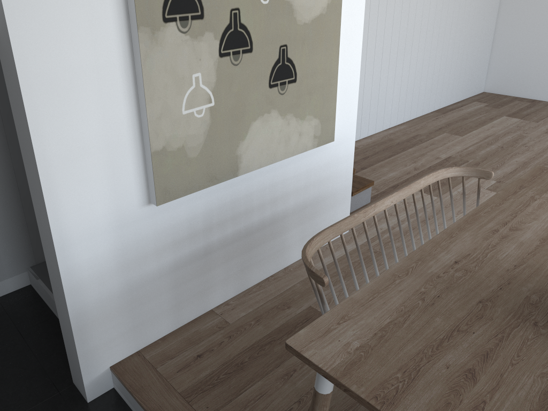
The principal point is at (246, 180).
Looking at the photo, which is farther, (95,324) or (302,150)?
(302,150)

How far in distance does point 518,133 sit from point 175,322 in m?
4.78

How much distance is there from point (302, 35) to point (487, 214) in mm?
1279

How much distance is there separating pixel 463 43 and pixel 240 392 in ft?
19.5

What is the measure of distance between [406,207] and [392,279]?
2.21 feet

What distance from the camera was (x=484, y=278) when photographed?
1.70 m

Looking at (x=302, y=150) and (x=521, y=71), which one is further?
(x=521, y=71)

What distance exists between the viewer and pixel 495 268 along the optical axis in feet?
5.76

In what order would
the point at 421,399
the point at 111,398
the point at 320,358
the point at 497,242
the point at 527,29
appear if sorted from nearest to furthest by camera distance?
the point at 421,399, the point at 320,358, the point at 497,242, the point at 111,398, the point at 527,29

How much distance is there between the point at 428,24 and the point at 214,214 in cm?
449

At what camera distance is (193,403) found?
2.14 meters

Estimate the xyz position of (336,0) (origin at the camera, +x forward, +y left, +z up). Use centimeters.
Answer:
(261, -49, 99)

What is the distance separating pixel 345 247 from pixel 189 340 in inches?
41.2

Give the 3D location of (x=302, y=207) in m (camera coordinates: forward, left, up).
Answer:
(3.05, -0.36, -0.18)

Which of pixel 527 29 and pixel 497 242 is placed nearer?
pixel 497 242

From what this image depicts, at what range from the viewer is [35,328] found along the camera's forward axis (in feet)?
9.30

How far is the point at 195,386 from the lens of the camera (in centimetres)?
223

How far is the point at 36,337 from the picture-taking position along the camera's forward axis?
2762 millimetres

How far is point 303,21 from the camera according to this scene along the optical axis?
249 cm

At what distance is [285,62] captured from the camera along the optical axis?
2487 millimetres

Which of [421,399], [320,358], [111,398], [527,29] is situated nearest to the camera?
[421,399]

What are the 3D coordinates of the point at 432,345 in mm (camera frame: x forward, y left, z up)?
(1404, -552, -492)

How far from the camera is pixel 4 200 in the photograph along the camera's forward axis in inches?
117
